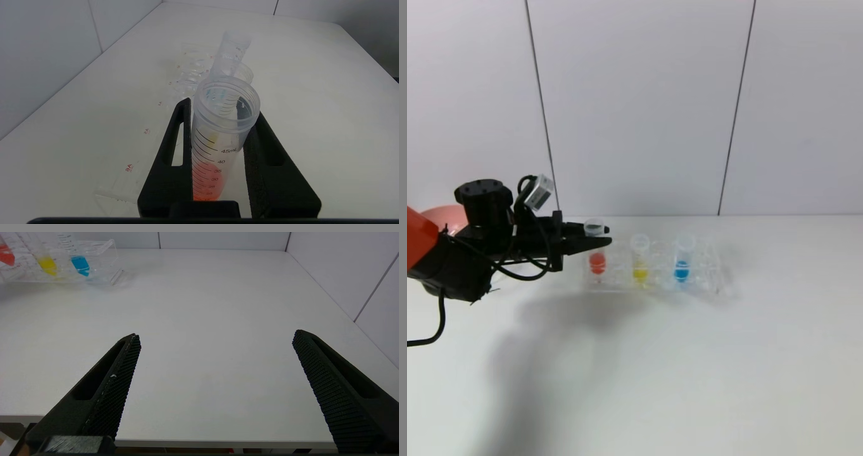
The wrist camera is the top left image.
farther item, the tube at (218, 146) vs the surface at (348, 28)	The surface at (348, 28).
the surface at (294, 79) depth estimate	15.4 in.
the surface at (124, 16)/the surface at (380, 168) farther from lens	The surface at (124, 16).
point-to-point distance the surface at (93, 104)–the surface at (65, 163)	4.0 in.
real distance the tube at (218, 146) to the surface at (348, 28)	30.7 in.
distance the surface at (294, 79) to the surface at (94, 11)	15.8 in.
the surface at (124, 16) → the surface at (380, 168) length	21.9 in.
